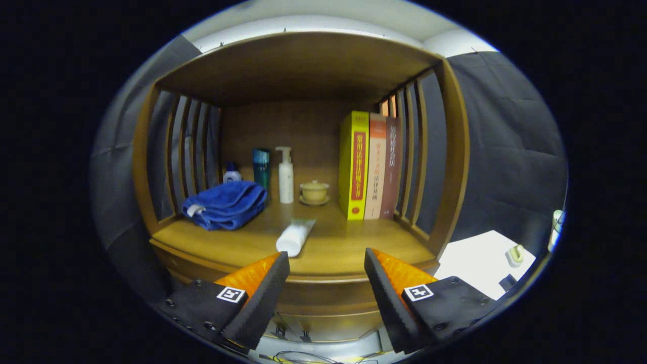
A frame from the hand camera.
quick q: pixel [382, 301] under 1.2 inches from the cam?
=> no
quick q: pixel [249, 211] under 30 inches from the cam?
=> yes
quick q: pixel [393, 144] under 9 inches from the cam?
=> no
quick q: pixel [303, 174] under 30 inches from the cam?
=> yes
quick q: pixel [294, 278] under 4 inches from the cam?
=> no
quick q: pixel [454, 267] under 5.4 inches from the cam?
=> no
